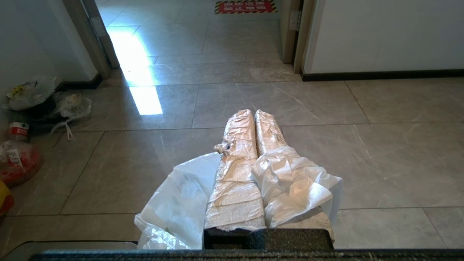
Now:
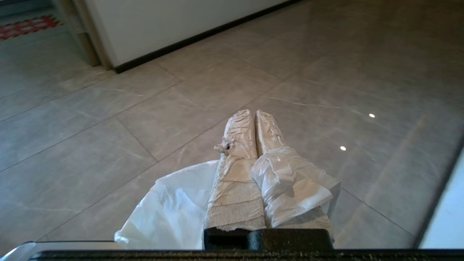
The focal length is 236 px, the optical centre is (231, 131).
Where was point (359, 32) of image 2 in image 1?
hidden
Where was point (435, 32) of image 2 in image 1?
hidden
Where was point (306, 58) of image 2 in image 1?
hidden
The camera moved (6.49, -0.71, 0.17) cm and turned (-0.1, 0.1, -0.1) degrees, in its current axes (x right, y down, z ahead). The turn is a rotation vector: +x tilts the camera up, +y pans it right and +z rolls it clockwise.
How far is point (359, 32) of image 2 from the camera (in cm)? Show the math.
In image 1: hidden, so can't triangulate
Estimated depth ≈ 180.1 cm
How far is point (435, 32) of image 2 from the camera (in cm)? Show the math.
In image 1: hidden, so can't triangulate
Estimated depth ≈ 178.0 cm
